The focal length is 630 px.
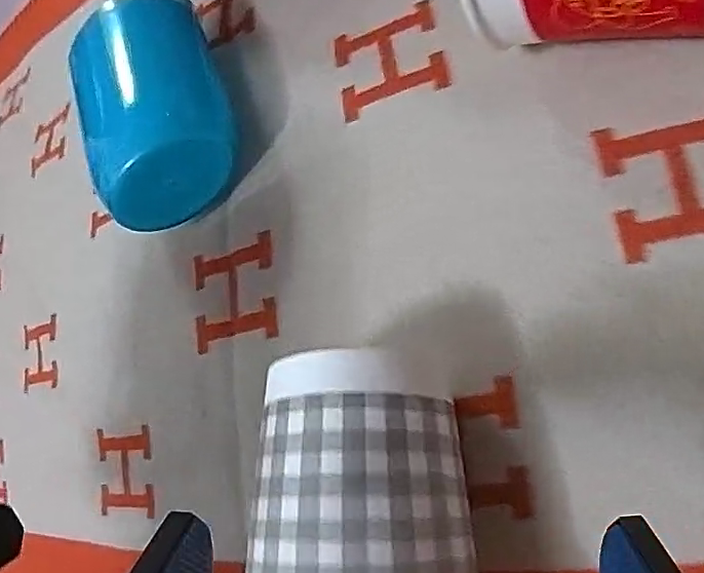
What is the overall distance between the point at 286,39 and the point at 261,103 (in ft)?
0.106

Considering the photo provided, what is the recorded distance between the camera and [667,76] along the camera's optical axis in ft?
0.562

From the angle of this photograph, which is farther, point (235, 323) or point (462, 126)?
point (235, 323)

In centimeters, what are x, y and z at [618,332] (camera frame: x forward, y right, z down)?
(16.8, 7.5, 1.2)

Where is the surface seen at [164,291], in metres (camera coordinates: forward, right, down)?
(0.286, -0.088, 0.001)

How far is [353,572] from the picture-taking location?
136 mm

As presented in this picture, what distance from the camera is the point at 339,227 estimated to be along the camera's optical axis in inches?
9.16

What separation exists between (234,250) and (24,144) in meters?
0.279

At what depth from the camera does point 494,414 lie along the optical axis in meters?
0.185

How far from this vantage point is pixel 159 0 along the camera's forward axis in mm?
263

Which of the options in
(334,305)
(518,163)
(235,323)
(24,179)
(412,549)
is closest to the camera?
(412,549)

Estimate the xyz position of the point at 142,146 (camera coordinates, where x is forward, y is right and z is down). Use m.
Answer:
(0.232, -0.082, -0.056)

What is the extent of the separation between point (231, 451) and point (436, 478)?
116mm

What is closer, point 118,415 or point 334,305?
point 334,305

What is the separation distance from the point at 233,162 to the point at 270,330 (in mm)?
71

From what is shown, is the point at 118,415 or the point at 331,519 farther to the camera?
the point at 118,415

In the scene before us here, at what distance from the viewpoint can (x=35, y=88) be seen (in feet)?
1.441

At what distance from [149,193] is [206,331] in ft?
0.207

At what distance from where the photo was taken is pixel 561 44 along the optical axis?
7.64 inches

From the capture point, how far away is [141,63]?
0.801ft

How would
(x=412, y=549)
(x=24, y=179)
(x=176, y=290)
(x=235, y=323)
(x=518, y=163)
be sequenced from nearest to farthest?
1. (x=412, y=549)
2. (x=518, y=163)
3. (x=235, y=323)
4. (x=176, y=290)
5. (x=24, y=179)

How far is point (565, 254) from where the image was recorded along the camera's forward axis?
18.1 centimetres

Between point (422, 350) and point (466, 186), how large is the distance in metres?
0.056
